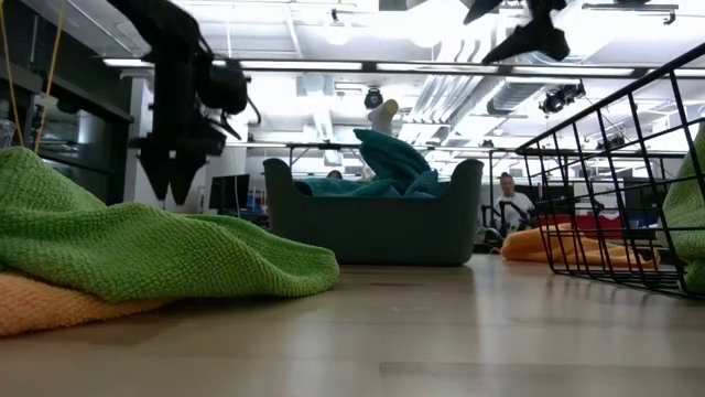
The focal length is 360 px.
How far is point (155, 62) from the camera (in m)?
0.513
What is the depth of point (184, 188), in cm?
53.4
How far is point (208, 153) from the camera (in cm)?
49.7
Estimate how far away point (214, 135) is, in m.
0.575
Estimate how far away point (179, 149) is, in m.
0.476
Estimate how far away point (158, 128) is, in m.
0.520
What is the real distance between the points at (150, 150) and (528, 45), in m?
0.559
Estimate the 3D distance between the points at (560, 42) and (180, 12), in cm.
51.9
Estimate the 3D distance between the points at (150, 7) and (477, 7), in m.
0.436
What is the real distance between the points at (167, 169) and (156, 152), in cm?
8.1
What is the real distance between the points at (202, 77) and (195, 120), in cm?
6.9
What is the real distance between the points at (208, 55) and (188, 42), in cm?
3.0
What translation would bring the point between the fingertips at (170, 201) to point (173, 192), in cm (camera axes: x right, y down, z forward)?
2.0, -1.3, -3.0
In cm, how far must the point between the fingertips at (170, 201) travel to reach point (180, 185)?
4.7
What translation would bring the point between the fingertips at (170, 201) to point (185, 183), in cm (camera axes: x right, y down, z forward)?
3.5, -2.6, -2.4
